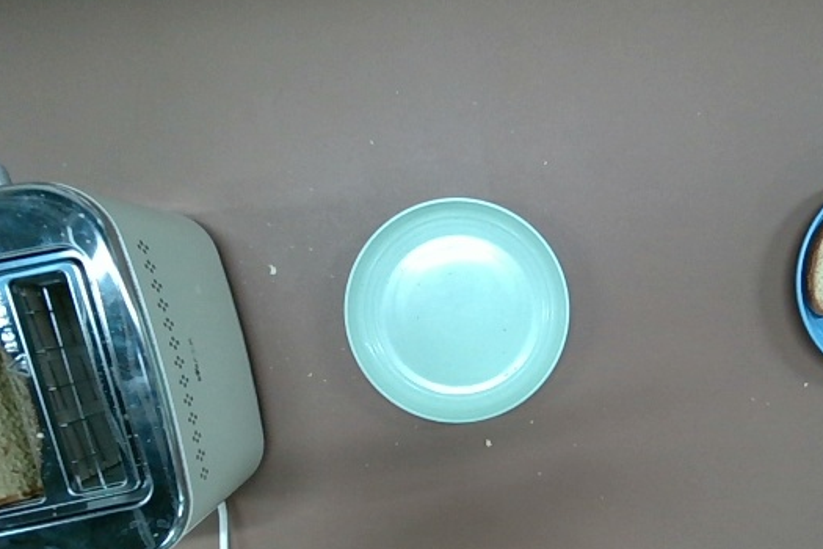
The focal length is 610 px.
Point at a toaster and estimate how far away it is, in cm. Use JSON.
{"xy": [112, 316], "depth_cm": 37.0}
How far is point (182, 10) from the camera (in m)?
0.518
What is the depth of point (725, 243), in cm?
56.5
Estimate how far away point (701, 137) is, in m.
0.552
